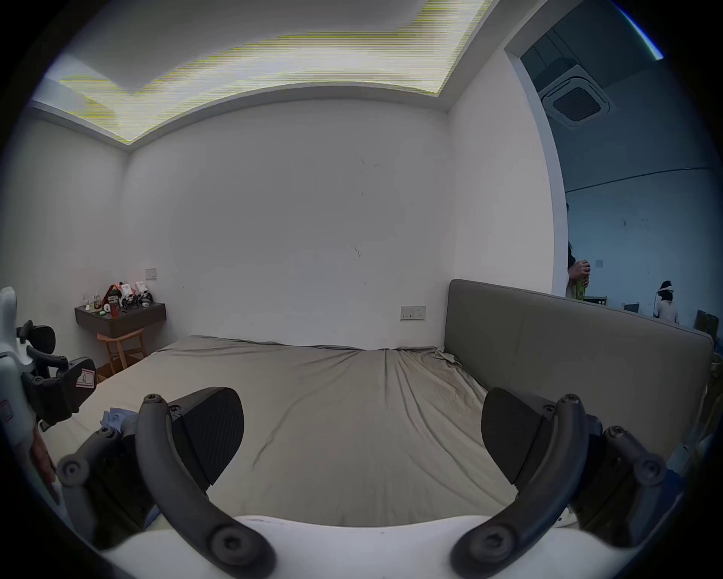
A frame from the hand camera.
Input: Please identify which of the spot at [208, 178] and the spot at [401, 425] is nearest the camera.
Output: spot at [401, 425]
Input: Give me the depth of the spot at [534, 368]. [centimetres] Leave out the unit.
Output: 58.1
Input: Kindly provide the distance between the spot at [534, 368] and the spot at [412, 438]. [centimetres] Leave out the unit.
Output: 51.1
Input: how about the spot at [314, 205], is it farther than 240 centimeters from the camera
Return a boolean.
Output: false
Input: what is distance of the spot at [406, 173] to the camera
[centimetres] Leave out the unit.
Output: 131.8
Input: please estimate depth for the spot at [412, 438]
[centimetres] Leave out the unit.
Output: 60.8
Input: The spot at [314, 205] from the spot at [480, 170], distance? [centimetres] Leave out the unit.
Output: 106.7
